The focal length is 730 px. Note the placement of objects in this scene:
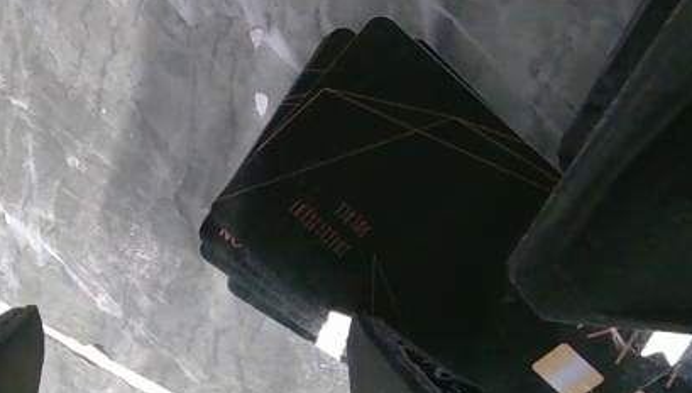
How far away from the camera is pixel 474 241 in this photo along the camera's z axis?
0.478ft

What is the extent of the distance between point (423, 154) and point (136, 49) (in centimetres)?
6.4

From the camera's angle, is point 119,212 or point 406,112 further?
point 119,212

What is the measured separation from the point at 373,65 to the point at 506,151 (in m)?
0.029

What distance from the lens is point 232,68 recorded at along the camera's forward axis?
151 millimetres

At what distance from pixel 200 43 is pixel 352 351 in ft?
0.230

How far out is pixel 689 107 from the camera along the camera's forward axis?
80 millimetres

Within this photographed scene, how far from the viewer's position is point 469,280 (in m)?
0.148

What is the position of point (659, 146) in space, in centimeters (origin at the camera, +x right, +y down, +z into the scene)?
(3.4, -0.5, 8.7)

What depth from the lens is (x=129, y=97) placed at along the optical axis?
0.513ft

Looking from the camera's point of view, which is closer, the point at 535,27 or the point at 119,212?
the point at 535,27

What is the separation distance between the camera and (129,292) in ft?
0.563

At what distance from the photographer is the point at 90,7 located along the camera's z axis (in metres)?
0.152

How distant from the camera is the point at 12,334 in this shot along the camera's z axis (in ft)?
0.385

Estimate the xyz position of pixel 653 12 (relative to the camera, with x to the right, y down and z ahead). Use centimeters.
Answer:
(4.3, -2.6, 11.3)

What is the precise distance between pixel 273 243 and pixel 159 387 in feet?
0.183

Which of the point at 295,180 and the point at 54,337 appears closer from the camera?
the point at 295,180

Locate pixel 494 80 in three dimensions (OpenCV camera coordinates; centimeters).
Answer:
(2.7, -2.1, 14.3)

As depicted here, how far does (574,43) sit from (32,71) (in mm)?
112

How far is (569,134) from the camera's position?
0.134m

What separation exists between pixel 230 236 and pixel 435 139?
0.047m
